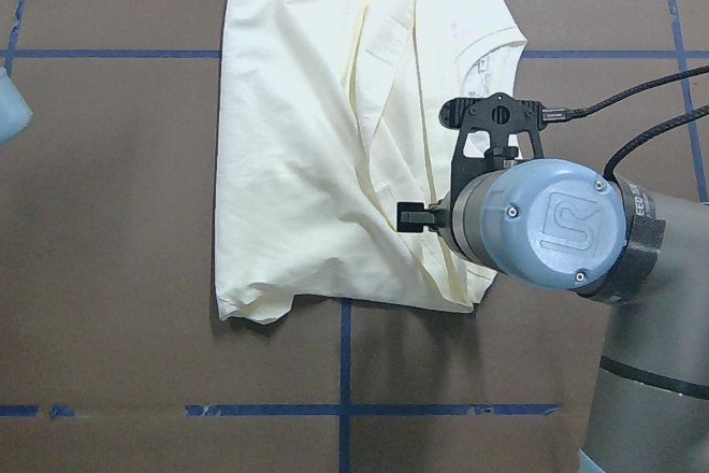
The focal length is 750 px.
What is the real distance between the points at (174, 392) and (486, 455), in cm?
31.8
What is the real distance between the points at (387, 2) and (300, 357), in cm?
41.3
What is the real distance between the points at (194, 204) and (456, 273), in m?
0.29
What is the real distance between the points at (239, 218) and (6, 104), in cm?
30.0
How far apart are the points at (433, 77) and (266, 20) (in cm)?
21.0
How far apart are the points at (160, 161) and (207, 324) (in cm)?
19.2
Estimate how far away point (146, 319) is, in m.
0.79
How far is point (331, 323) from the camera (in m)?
0.79
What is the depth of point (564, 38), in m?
0.91
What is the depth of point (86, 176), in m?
0.84
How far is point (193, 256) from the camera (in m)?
0.81
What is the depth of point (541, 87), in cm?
88.9
